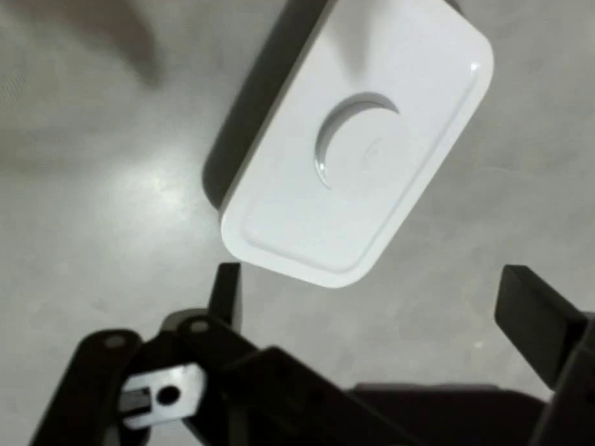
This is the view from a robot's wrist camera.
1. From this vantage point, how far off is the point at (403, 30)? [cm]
25.8 cm
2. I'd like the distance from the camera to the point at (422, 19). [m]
0.257 m
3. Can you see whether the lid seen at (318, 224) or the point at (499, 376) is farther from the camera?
the point at (499, 376)
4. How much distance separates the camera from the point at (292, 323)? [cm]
34.5 cm
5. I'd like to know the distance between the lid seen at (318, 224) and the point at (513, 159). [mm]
156 mm
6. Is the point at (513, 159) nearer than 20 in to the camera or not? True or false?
true
